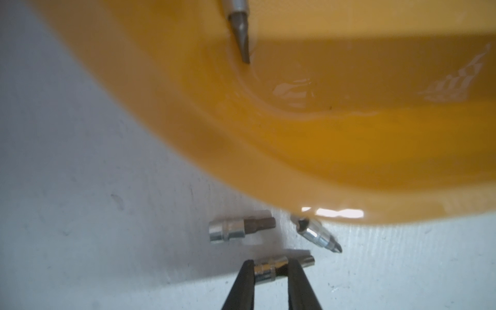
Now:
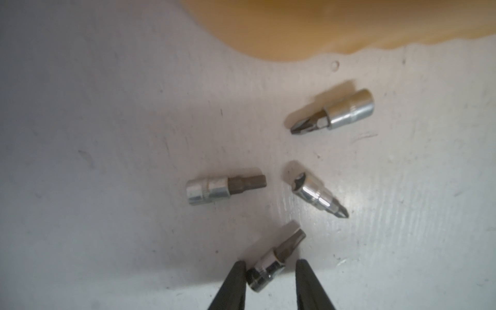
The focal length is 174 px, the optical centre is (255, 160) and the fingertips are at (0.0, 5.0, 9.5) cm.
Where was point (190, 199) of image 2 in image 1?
[212, 238]
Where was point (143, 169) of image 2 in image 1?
[169, 210]
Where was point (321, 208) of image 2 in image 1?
[321, 246]
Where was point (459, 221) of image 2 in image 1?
[429, 253]
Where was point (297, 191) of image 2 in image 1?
[302, 232]
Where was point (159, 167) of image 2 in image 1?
[183, 209]
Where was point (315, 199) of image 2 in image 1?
[316, 239]
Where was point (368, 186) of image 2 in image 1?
[357, 225]
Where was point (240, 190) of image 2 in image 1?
[254, 230]
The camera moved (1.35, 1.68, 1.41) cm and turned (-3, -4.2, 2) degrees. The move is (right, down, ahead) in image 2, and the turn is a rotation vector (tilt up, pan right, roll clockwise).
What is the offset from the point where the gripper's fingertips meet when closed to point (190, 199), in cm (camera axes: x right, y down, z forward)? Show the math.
Match in image 1: (212, 238)
Lens distortion: small
With the camera's turn undone = (212, 238) rotated by (3, 4.2, -2) degrees = (229, 227)
Disparity in x = 229 - 190 = 39 px
Pixels from centre = 229 - 255 = -26 px
Depth = (focal length × move right - pixels from centre × move ahead) / disparity = (174 × 1.35 - (-26) × 1.41) / 39 = (234.9 - (-36.66)) / 39 = 271.56 / 39 = 7.0 cm
Right of the camera = (x - centre x) × depth / focal length = (190 - 255) × 7.0 / 174 = -2.6 cm
Down from the camera = (y - centre y) × depth / focal length = (199 - 160) × 7.0 / 174 = 1.6 cm
From the fingertips = (right, down, depth) - fingertips = (-2.6, 1.6, 7.0) - (0.0, 5.0, 9.5) = (-2.6, -3.4, -2.5) cm
Between the fingers? no
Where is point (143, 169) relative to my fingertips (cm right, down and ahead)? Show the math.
Match in image 1: (169, 210)
Lens distortion: small
With the camera's turn undone = (169, 210) rotated by (3, 4.2, -2) degrees = (187, 201)
Disparity in x = 187 - 143 = 44 px
Pixels from centre = 187 - 255 = -68 px
Depth = (focal length × move right - pixels from centre × move ahead) / disparity = (174 × 1.35 - (-68) × 1.41) / 44 = (234.9 - (-95.88)) / 44 = 330.78 / 44 = 7.5 cm
Right of the camera = (x - centre x) × depth / focal length = (143 - 255) × 7.5 / 174 = -4.8 cm
Down from the camera = (y - centre y) × depth / focal length = (169 - 160) × 7.5 / 174 = 0.4 cm
From the fingertips = (right, down, depth) - fingertips = (-4.8, 0.4, 7.5) - (0.0, 5.0, 9.5) = (-4.8, -4.6, -2.0) cm
Between the fingers? no
